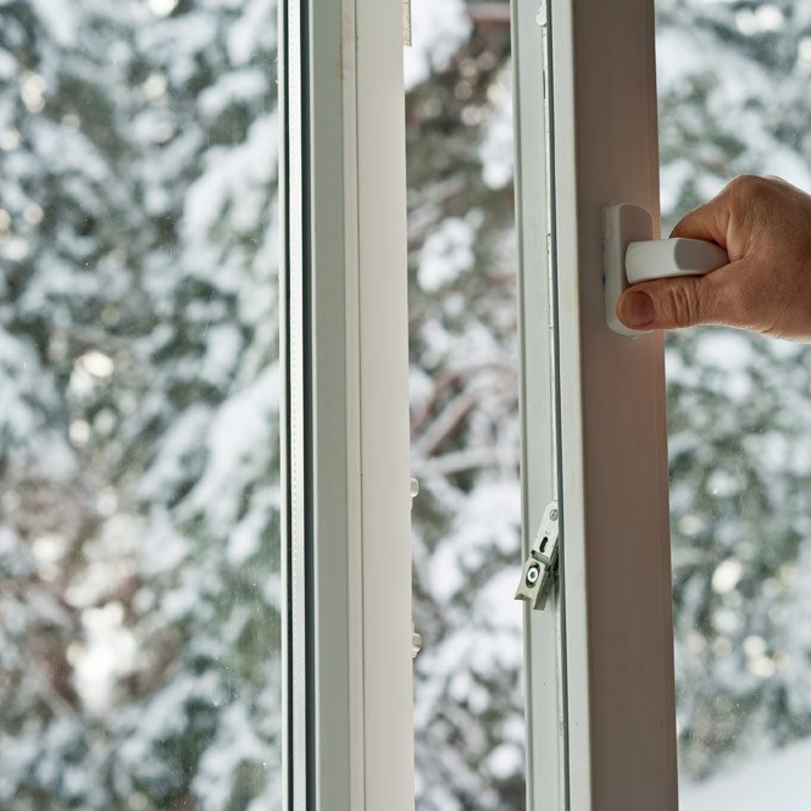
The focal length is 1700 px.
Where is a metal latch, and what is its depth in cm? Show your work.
Pixel: (540, 561)
Endpoints: (533, 609), (554, 501)
Span in pixels = √((554 − 533)² + (609 − 501)²) = 110 px
Physical span ≈ 6.3 cm
Distance = focal length × physical span / span in pixels = 1700 × 6.3 / 110 = 97.4 cm
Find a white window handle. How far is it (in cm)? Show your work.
Pixel: (645, 256)
Endpoints: (601, 262), (726, 251)
Span in pixels = √((726 − 601)² + (262 − 251)²) = 125 px
Physical span ≈ 7.0 cm
Distance = focal length × physical span / span in pixels = 1700 × 7.0 / 125 = 95.2 cm
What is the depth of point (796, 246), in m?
0.97
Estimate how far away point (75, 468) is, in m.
0.92
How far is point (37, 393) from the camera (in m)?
0.90
